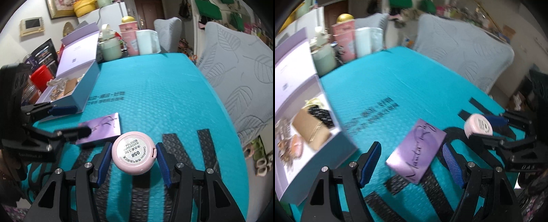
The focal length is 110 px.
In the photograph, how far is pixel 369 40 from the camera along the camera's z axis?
0.986 feet

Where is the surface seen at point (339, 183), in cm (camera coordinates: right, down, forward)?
(-6.1, 5.7, 5.9)

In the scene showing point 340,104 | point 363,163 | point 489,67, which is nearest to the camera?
point 363,163

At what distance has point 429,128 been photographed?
0.519 ft

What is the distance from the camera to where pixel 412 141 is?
0.144 metres

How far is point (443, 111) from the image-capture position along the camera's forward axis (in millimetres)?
203

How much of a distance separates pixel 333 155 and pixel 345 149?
2.0 cm

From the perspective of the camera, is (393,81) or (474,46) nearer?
(393,81)

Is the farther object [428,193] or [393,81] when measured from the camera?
[393,81]

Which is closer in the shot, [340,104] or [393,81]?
[340,104]

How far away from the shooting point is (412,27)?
1.575m

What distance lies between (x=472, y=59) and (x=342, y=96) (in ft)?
1.423

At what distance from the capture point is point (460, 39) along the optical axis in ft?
1.010

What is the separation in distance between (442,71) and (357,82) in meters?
0.248

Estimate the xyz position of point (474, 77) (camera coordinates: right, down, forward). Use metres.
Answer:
(0.233, -0.139, 0.316)

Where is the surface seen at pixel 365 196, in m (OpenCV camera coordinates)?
(-0.063, 0.112, 0.102)

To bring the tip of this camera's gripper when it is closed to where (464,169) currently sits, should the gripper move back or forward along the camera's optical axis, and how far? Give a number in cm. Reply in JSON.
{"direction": "back", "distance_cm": 6.3}

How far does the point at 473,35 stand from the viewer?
26.4 cm

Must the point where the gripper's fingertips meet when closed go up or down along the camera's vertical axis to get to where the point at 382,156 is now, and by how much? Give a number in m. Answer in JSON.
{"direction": "down", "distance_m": 0.025}

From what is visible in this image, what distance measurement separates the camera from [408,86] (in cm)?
23.7

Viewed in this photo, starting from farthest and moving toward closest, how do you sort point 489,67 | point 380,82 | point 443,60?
1. point 443,60
2. point 489,67
3. point 380,82

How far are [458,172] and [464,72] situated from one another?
38.0cm

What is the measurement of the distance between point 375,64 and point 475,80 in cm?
35.2

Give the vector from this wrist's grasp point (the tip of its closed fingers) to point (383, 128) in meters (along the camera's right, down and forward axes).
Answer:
(-0.045, -0.013, 0.038)

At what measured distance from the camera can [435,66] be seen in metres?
0.301

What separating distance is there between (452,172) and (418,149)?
0.205 ft

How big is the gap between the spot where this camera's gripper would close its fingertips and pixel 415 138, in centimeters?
1.8
